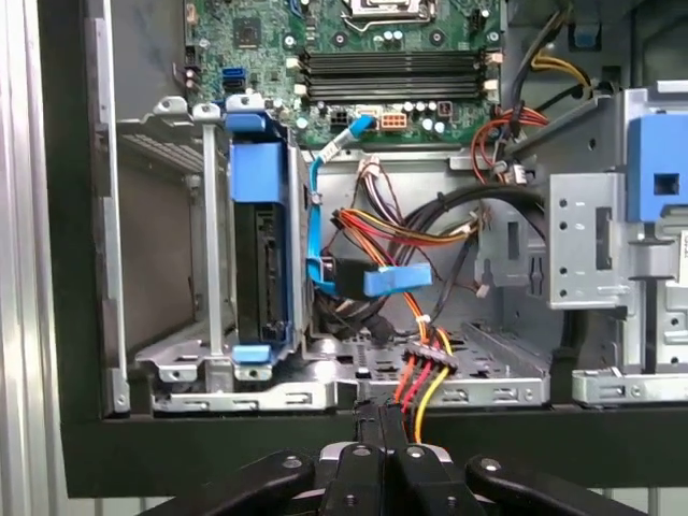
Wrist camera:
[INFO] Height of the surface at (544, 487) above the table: 0.088 meters
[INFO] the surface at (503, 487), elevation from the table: 0.088 meters
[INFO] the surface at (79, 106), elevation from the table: 0.000 meters
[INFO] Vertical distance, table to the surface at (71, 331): 0.000 meters
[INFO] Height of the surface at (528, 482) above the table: 0.088 meters
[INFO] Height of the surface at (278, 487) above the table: 0.086 meters
